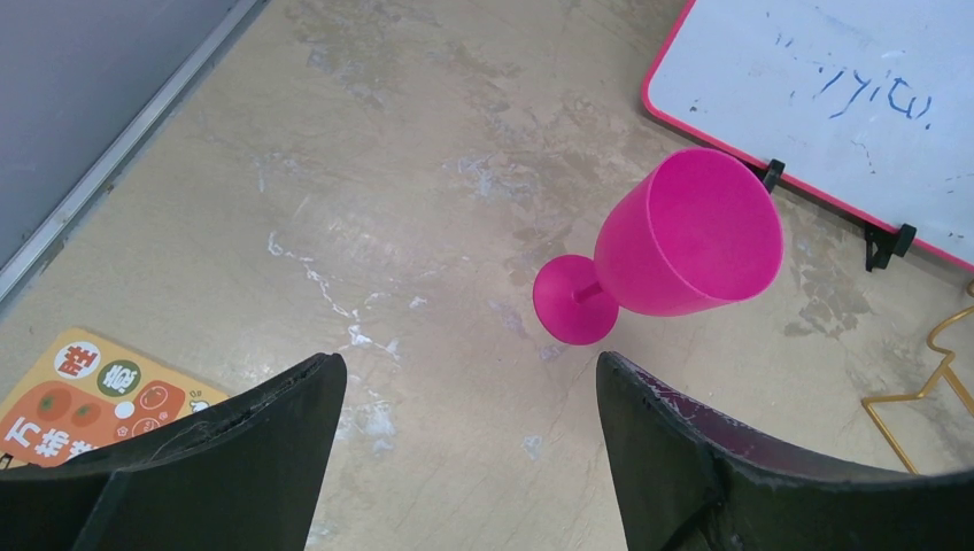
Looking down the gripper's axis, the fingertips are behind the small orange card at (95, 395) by 6.2 centimetres.
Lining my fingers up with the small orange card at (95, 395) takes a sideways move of 22.7 centimetres to the left.
